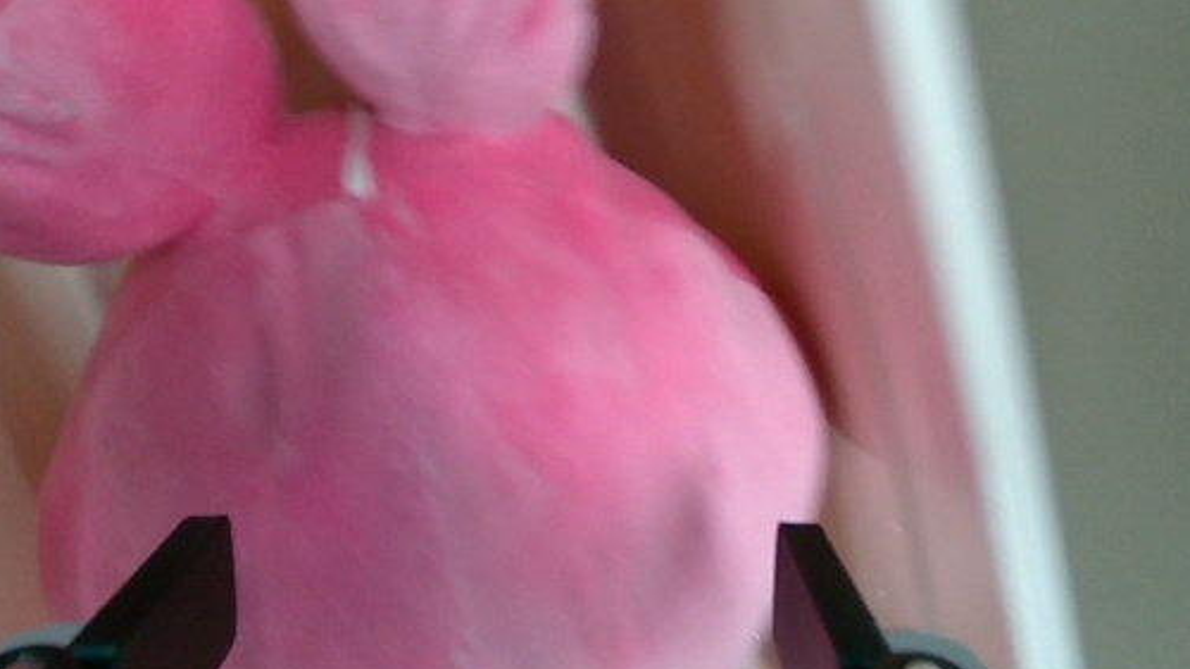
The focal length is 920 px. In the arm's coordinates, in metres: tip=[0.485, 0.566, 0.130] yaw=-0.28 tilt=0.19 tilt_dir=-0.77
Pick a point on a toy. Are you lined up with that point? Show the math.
Toy: at (498, 420)
Spot straight below the gripper: (508, 520)
Offset right in the picture ≈ -0.001 m
Offset up in the picture ≈ 0.019 m
Picture right, in the arm's axes = (cos(yaw), sin(yaw)) = (cos(-0.28), sin(-0.28)) = (0.961, -0.276)
Picture up, in the arm's axes = (-sin(yaw), cos(yaw)) = (0.276, 0.961)
Move = offset right × picture right + offset up × picture up = -0.001 × (0.961, -0.276) + 0.019 × (0.276, 0.961) = (0.004, 0.019) m
Target = tip + move = (0.485, 0.566) + (0.004, 0.019) = (0.489, 0.585) m
Distance to move = √(0.004² + 0.019²) = 0.019 m
Lined up (within 0.02 m)? 0.019 < 0.02, so yes
